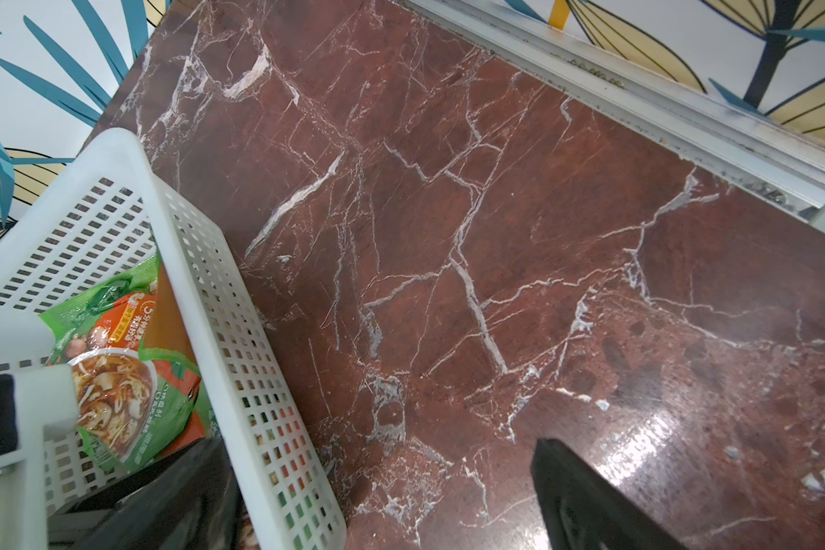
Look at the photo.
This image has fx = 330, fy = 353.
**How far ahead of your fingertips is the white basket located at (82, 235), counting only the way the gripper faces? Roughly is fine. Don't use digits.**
Nineteen centimetres

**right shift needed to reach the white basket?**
No

